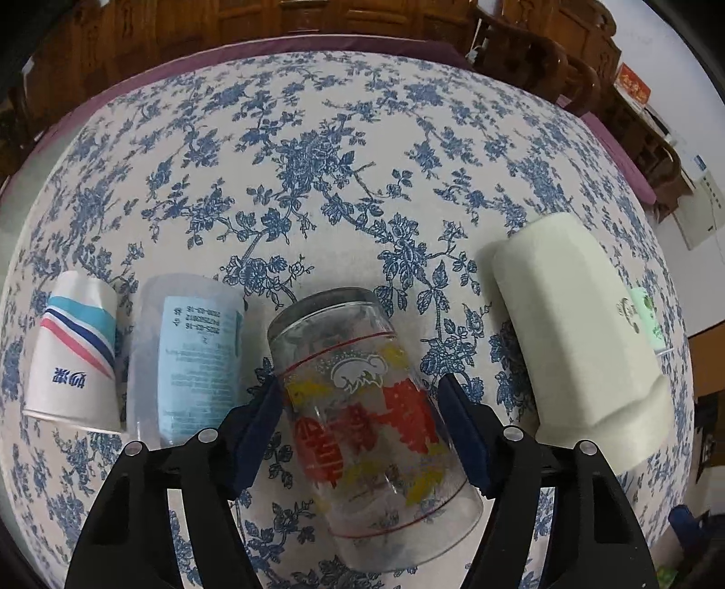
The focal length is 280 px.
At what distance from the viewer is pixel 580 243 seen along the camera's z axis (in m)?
0.108

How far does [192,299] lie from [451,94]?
0.367 m

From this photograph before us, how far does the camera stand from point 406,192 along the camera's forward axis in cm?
19.0

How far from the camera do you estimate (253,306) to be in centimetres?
14.9

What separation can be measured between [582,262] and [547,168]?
0.722 feet

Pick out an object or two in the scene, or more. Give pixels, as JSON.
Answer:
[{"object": "paper cup", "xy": [73, 354]}, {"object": "clear glass cup", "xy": [363, 399]}, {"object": "clear plastic cup", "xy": [190, 354]}]

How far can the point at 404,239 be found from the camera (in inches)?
6.92

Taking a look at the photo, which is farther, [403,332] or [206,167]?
[206,167]

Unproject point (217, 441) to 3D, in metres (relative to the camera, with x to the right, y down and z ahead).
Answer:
(-0.044, 0.041, 0.070)

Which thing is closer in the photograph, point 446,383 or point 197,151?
point 446,383

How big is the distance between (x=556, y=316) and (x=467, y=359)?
6.0 centimetres

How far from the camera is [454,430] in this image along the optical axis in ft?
0.287

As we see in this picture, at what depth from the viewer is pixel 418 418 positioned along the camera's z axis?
0.087m

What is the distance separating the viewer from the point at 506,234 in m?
0.190

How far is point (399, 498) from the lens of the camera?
72 mm

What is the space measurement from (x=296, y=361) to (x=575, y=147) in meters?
0.489

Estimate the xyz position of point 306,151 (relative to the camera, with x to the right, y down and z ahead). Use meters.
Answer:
(-0.045, -0.126, 0.196)

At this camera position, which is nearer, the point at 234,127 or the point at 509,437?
the point at 509,437
